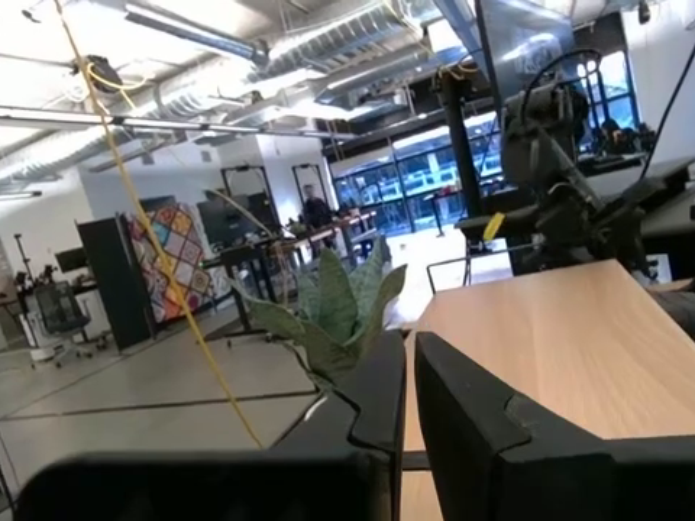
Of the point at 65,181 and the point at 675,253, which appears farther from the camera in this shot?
the point at 65,181

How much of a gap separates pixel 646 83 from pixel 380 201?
2758 millimetres

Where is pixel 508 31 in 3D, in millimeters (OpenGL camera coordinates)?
(399, 566, -1145)

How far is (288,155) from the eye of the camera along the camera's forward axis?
5.109 metres

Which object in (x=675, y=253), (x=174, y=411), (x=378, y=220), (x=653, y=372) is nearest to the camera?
(x=653, y=372)

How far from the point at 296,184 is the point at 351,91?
1187 mm

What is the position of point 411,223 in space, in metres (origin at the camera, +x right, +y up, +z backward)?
(0.663, 0.377, -4.801)

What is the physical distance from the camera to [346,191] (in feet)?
16.167

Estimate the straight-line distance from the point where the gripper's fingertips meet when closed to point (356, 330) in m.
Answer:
0.368

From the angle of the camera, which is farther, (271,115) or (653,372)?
(271,115)

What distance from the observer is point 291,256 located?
4492 millimetres

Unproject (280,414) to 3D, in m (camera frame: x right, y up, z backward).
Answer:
(-0.390, -0.898, -2.730)

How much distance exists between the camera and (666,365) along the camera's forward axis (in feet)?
0.824

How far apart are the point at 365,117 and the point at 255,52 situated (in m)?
1.337

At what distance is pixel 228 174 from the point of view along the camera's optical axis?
17.196ft

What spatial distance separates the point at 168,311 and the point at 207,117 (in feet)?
7.180

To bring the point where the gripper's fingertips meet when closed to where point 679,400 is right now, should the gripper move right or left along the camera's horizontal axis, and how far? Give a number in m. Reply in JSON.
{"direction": "right", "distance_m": 0.144}

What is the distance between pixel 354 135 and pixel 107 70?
2365 mm

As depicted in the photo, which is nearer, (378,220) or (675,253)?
(675,253)

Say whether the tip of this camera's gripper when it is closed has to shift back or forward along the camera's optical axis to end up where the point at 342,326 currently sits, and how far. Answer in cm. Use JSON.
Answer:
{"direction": "forward", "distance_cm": 35.8}

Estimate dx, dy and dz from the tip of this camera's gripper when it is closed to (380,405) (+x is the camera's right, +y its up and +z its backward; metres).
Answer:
(-0.008, -0.001, 0.040)

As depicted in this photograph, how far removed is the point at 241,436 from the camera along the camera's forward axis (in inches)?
102.12

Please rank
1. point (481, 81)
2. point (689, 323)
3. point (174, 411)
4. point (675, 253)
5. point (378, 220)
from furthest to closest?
1. point (378, 220)
2. point (174, 411)
3. point (481, 81)
4. point (675, 253)
5. point (689, 323)

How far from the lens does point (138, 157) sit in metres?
5.192

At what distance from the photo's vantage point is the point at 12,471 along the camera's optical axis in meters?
2.914

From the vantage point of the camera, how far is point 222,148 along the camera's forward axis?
17.217 ft

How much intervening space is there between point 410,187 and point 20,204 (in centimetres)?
429.7
